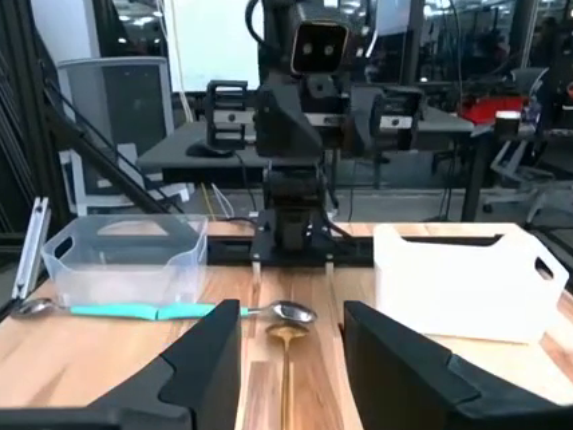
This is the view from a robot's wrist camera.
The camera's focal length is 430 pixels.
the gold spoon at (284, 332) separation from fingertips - 40 cm
